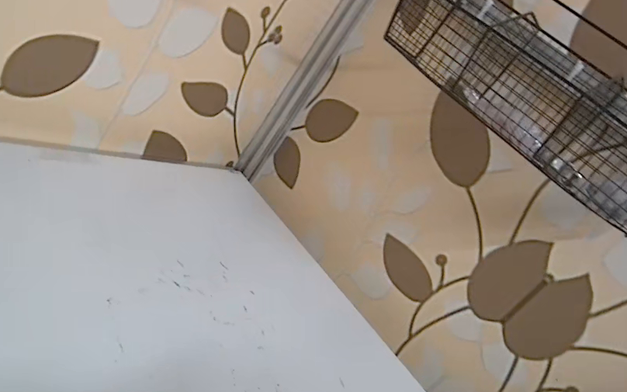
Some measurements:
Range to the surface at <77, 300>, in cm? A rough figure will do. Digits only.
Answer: 44
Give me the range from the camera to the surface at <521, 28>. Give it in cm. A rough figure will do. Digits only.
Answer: 74
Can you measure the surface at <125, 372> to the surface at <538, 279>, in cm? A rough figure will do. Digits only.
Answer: 57
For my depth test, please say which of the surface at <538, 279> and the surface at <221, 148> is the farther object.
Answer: surface at <221, 148>
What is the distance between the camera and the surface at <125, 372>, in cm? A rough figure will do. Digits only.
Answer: 41
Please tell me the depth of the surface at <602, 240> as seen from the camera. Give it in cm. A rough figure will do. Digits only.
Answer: 72
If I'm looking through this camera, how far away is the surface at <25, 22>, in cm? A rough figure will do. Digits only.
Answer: 52
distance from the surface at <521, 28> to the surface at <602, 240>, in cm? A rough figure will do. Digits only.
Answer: 28
